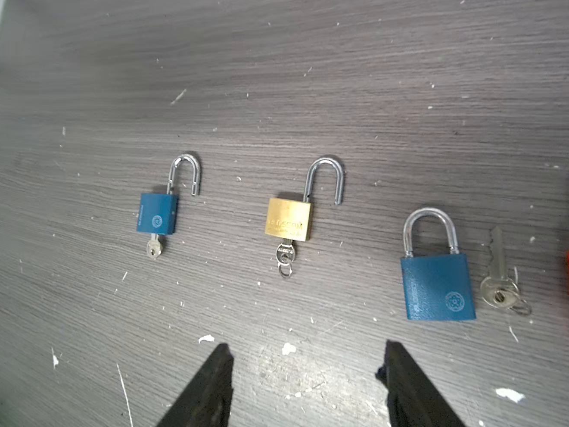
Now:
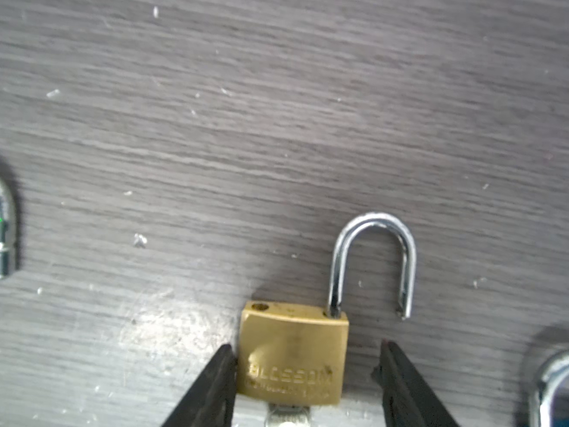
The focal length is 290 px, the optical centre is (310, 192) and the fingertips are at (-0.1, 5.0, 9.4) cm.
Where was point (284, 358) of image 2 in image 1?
[282, 217]
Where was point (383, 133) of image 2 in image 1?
[329, 122]
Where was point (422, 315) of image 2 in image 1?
[351, 201]
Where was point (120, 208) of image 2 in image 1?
[232, 167]
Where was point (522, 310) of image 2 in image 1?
[401, 195]
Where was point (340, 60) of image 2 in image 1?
[311, 97]
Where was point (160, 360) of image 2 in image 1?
[243, 229]
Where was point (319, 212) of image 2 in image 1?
[304, 159]
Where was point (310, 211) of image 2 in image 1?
[301, 159]
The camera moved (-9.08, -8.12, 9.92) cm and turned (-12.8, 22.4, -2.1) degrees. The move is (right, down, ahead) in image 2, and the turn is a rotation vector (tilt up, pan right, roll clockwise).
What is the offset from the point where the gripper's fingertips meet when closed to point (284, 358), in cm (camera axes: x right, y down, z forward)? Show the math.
Same point in image 1: (282, 217)
Lens distortion: small
Corrected for the turn = (282, 217) rotated by (12.8, -22.4, 2.1) degrees = (155, 147)
Parallax in y = 147 − 358 = -211 px
Pixels from centre = 147 − 192 = -45 px
Depth = (focal length × move down − pixels from centre × move ahead) ÷ parallax = (290 × (-8.12) − (-45) × 9.92) ÷ (-211) = (-2354.8 − (-446.4)) ÷ (-211) = -1908.4 ÷ (-211) = 9.0 cm
Right of the camera ≈ -0.8 cm
Down from the camera ≈ 4.8 cm
From the fingertips = (right, down, depth) − fingertips = (-0.8, 4.8, 9.0) − (-0.1, 5.0, 9.4) = (-0.7, -0.2, -0.4) cm
Would the fingertips close on that exact spot? yes
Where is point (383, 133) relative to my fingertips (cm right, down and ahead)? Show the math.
Same point in image 1: (329, 122)
Lens distortion: small
Corrected for the turn = (329, 122) rotated by (12.8, -22.4, 2.1) degrees = (212, 40)
Parallax in x = 212 − 383 = -171 px
Pixels from centre = 212 − 310 = -98 px
Depth = (focal length × move right − pixels from centre × move ahead) ÷ parallax = (290 × (-9.08) − (-98) × 9.92) ÷ (-171) = (-2633.2 − (-972.16)) ÷ (-171) = -1661.04 ÷ (-171) = 9.7 cm
Right of the camera = (x − centre x) × depth ÷ focal length = (383 − 310) × 9.7 ÷ 290 = 2.4 cm
Down from the camera = (y − centre y) × depth ÷ focal length = (133 − 192) × 9.7 ÷ 290 = -2.0 cm
From the fingertips = (right, down, depth) − fingertips = (2.4, -2.0, 9.7) − (-0.1, 5.0, 9.4) = (2.5, -7.0, 0.3) cm
Would the fingertips close on that exact spot? no
